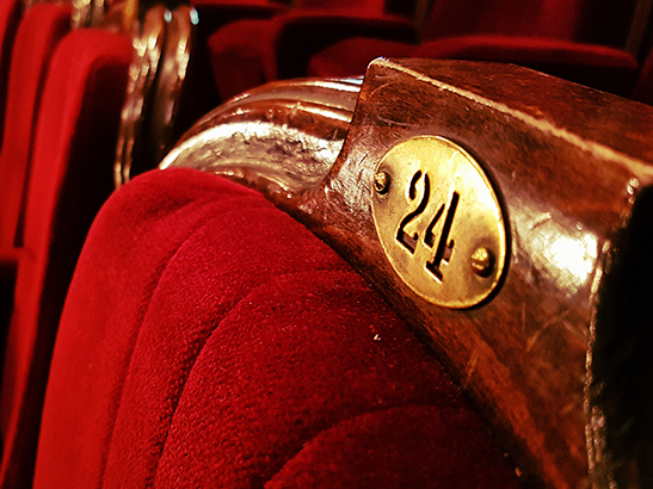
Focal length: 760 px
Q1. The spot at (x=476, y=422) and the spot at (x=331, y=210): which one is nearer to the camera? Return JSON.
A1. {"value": "spot at (x=476, y=422)"}

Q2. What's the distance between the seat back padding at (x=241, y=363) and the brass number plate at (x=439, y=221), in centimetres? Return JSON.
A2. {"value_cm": 6.6}

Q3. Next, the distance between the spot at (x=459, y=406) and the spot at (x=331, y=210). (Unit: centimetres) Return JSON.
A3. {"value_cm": 7.6}

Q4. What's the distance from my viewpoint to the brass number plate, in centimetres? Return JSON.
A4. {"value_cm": 18.1}

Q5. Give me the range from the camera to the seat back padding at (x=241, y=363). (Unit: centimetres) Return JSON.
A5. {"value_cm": 20.5}

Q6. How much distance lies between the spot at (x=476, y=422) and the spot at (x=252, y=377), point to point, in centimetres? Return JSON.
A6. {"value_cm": 5.7}

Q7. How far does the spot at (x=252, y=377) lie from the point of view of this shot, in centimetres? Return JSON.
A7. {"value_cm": 19.9}

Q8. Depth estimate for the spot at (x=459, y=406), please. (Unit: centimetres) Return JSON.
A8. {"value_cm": 18.5}

